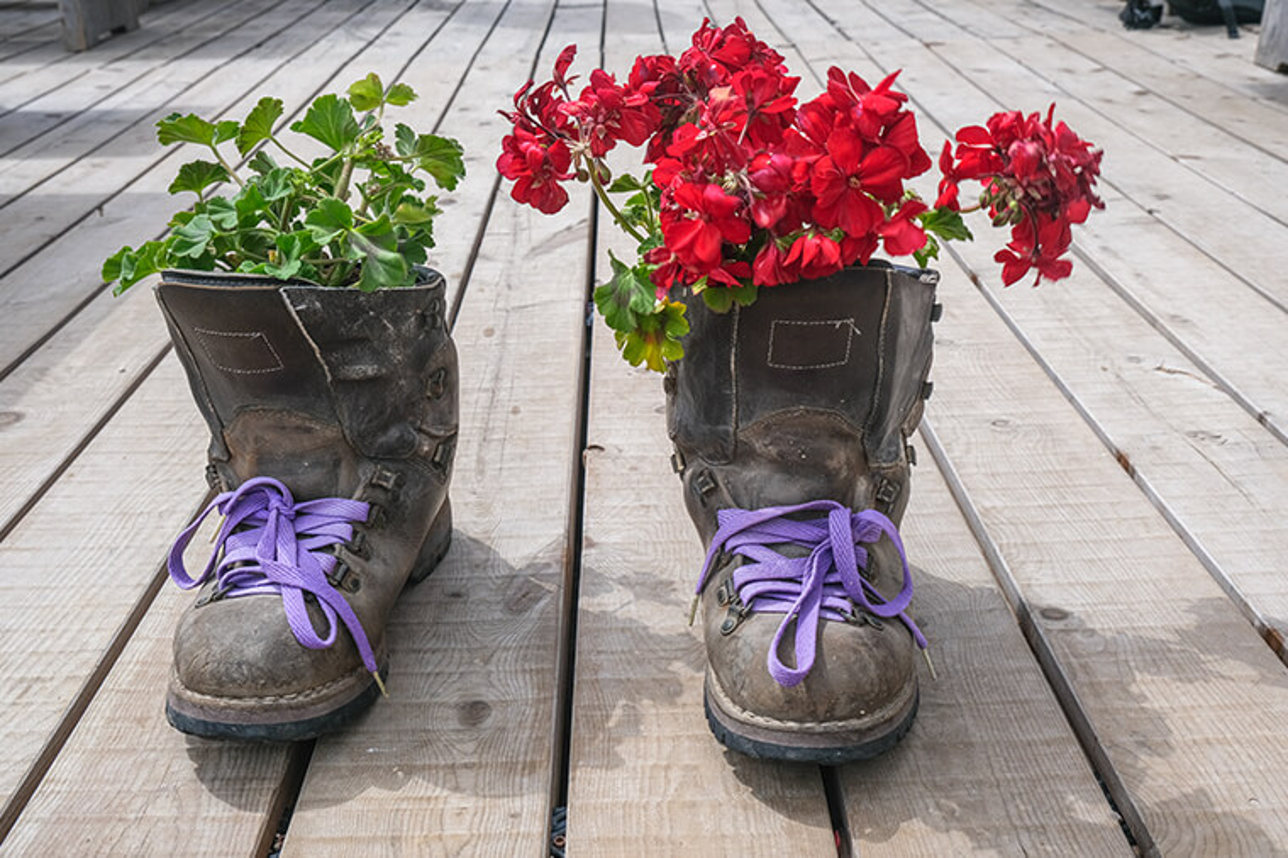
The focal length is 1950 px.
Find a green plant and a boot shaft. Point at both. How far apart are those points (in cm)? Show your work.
Green plant: pixel (304, 195), depth ≈ 107.6 cm
Boot shaft: pixel (316, 378), depth ≈ 105.5 cm
Offset across the image ≈ 10.2 cm
Depth offset = 107.6 - 105.5 = 2.1 cm
Total distance = sqrt(offset across the image^2 + depth offset^2) = sqrt(10.2^2 + 2.1^2) = 10.4 cm
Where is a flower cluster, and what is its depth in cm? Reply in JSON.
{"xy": [771, 177], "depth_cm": 93.3}
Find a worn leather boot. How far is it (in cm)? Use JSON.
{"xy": [805, 507], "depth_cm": 105.1}
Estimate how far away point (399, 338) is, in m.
1.065
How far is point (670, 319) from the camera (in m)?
0.999
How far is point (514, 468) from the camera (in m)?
1.308
